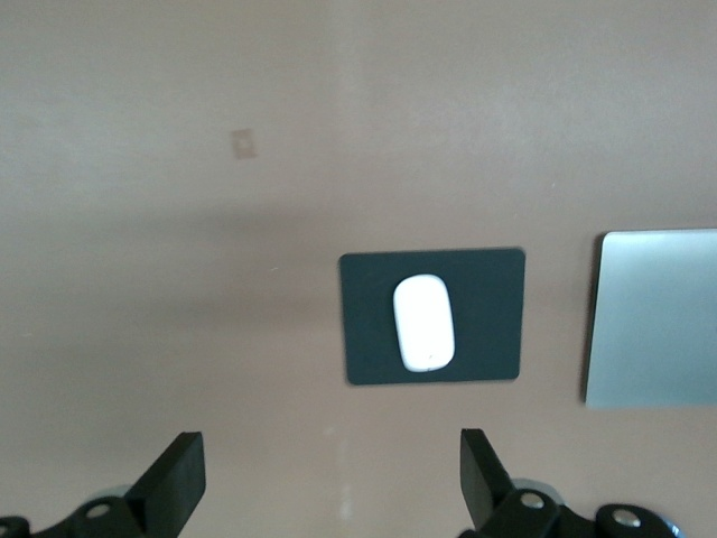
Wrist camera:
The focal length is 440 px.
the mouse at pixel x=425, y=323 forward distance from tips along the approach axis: 32.9 centimetres
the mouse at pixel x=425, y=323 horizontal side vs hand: Right
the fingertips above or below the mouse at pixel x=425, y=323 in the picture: Below
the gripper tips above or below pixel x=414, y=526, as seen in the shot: Above
